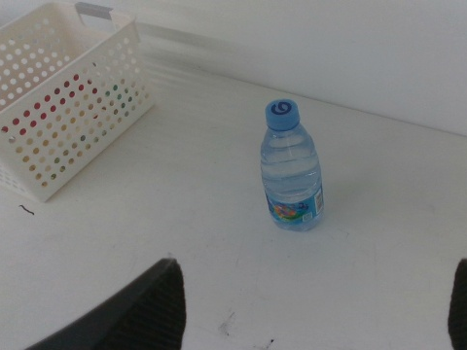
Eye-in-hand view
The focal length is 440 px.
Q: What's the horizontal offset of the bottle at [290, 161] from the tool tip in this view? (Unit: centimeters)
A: Should be 1 centimeter to the left.
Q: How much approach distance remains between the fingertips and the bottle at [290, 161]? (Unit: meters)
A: That'd be 0.31 meters.
